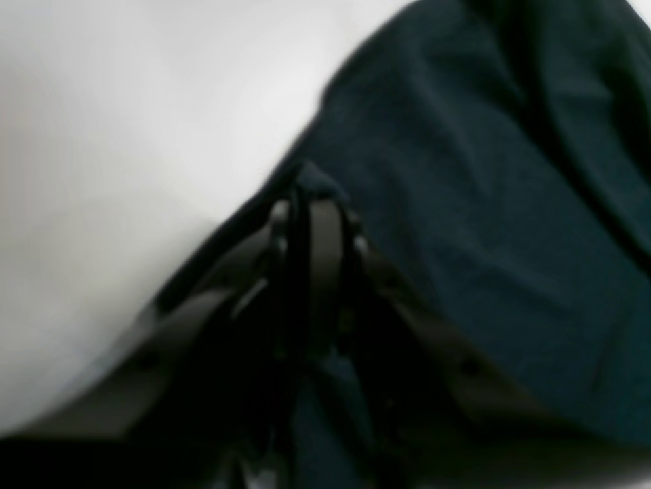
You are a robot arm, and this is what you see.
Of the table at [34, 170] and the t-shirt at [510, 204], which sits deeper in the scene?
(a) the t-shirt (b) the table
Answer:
a
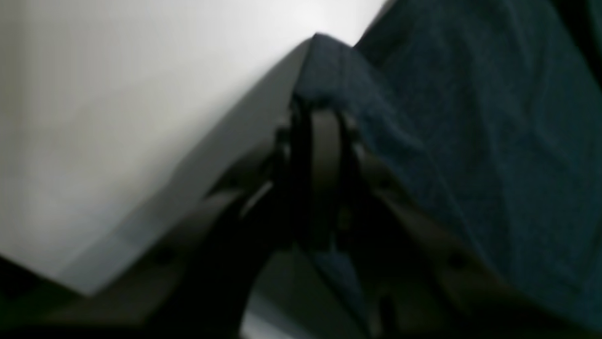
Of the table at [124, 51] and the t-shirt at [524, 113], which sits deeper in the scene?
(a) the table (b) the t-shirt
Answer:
b
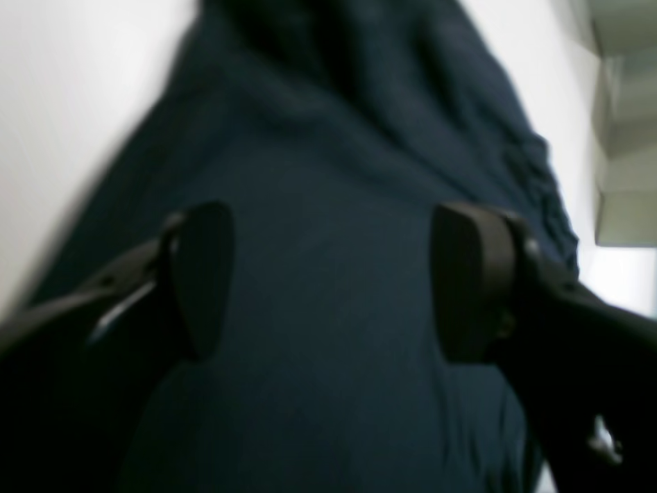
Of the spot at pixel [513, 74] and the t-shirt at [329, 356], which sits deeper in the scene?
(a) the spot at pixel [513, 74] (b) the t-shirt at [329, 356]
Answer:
a
